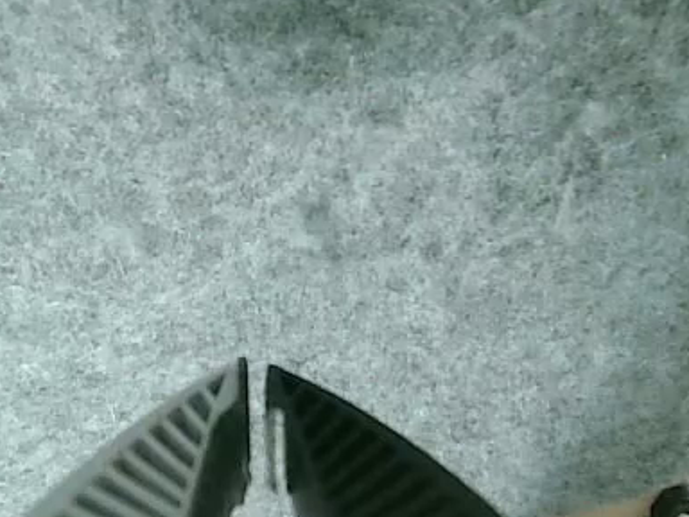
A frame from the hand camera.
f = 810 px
- Let me check the distance from point (456, 298) to point (614, 173). I need it in inches. Tell me briefly.
- Measured in 3D, the distance from point (456, 298) to point (614, 173) is 1.8 inches.
- Let me check the distance from point (130, 444) to point (408, 56). I need it in inches. Tell me briefly.
- Measured in 3D, the distance from point (130, 444) to point (408, 56) is 3.9 inches.
- Let me check the distance from point (517, 259) to point (327, 284). I need it in inches. Tell me briefly.
- Measured in 3D, the distance from point (517, 259) to point (327, 284) is 1.8 inches.
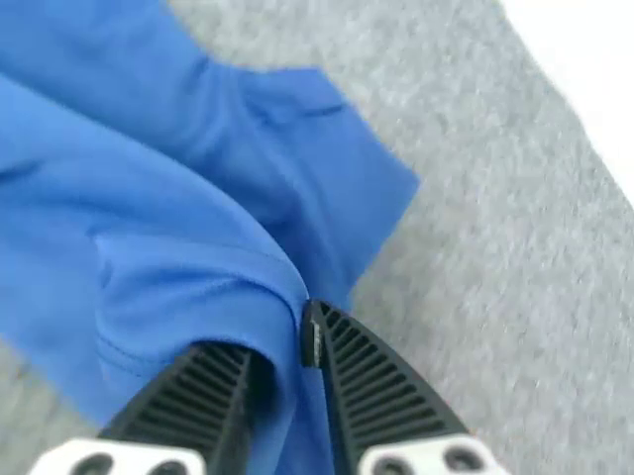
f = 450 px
- Let me check the distance from point (517, 341) to point (218, 21). I need it in inches. Tell me briefly.
- Measured in 3D, the distance from point (517, 341) to point (218, 21) is 10.3 inches.
- Let me check the distance from point (291, 122) to point (512, 215). I need it in inches. Tell me briefly.
- Measured in 3D, the distance from point (291, 122) to point (512, 215) is 6.6 inches.
- Let me check the distance from point (61, 92) to point (454, 334). I need it in inches. Tell me briefly.
- Measured in 3D, the distance from point (61, 92) to point (454, 334) is 9.3 inches.
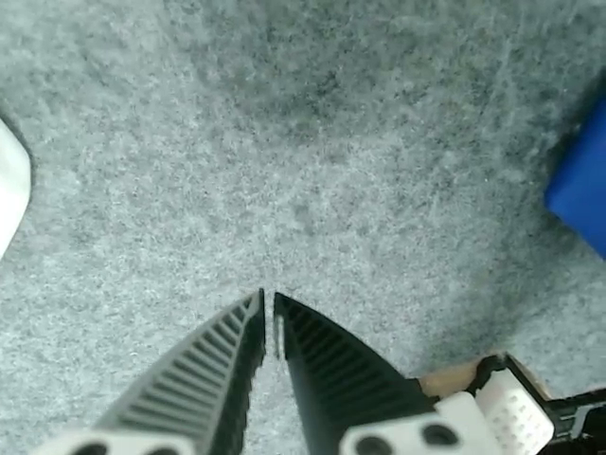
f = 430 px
- Let me check the distance from point (182, 57) to point (225, 145). I need it in inches. Tell me briefly.
- Measured in 3D, the distance from point (182, 57) to point (225, 145) is 1.3 inches.
- Let me check the distance from point (485, 236) to point (88, 237). I need it in inches. Tell me briefly.
- Measured in 3D, the distance from point (485, 236) to point (88, 237) is 6.8 inches.
- Let me check the distance from point (133, 319) to point (488, 306). I need it in inches. Tell me briefly.
- Measured in 3D, the distance from point (133, 319) to point (488, 306) is 6.8 inches.
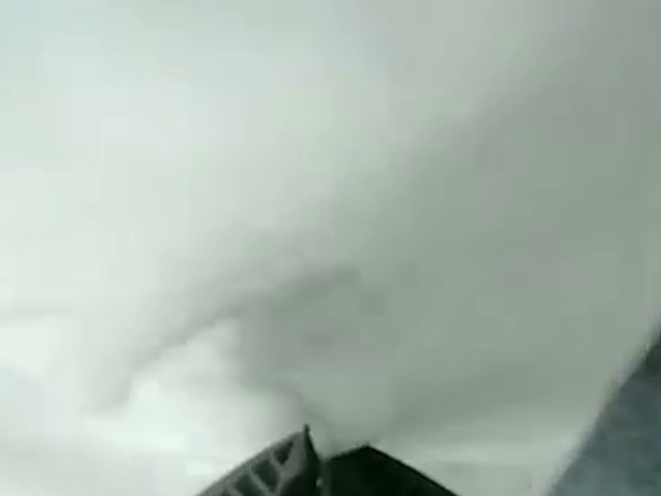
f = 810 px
- Let me check the distance from point (318, 22) to point (8, 54). I need it in inches. Tell me briefly.
- Measured in 3D, the distance from point (318, 22) to point (8, 54) is 1.8 inches.
- Let me check the distance from point (503, 186) to point (266, 62). I need it in inches. Tell me briefly.
- Measured in 3D, the distance from point (503, 186) to point (266, 62) is 1.6 inches.
- Let me check the distance from point (6, 227) to point (216, 362). I need it in inches. Tell me briefly.
- Measured in 3D, the distance from point (6, 227) to point (216, 362) is 1.6 inches.
